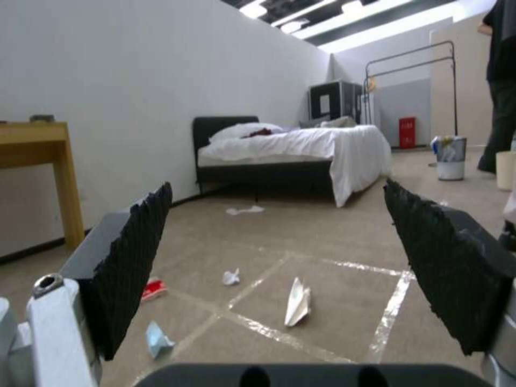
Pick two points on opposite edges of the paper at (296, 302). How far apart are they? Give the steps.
Physical span ≈ 8.9 cm
Edge pixels: (288, 301), (309, 304)
Apparent span = √((309 - 288)² + (304 - 301)²) = 21 px
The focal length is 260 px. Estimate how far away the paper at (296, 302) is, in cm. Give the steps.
Depth = focal length · physical span / apparent span = 260 · 8.9 / 21 = 110.2 cm
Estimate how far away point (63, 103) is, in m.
2.373
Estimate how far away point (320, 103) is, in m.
5.751
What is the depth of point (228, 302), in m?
1.203
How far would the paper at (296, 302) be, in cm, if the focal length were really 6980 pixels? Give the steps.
Depth = focal length · physical span / apparent span = 6980 · 8.9 / 21 = 2958.2 cm
